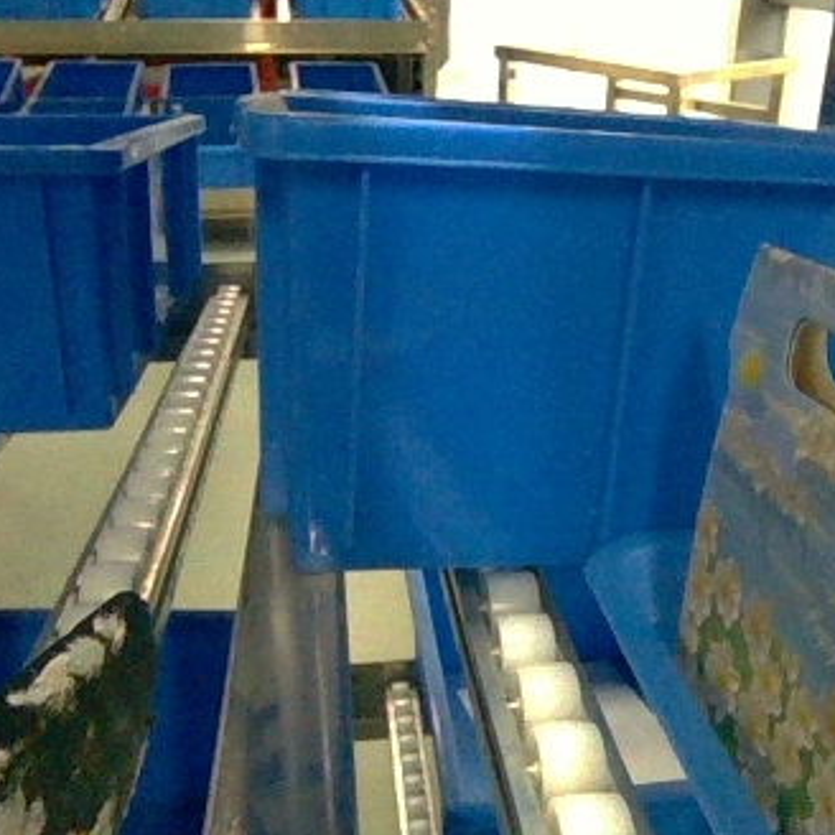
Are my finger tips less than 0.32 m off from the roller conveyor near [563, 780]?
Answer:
Yes
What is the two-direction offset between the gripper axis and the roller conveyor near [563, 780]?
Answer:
Right: 0.013 m, down: 0.201 m
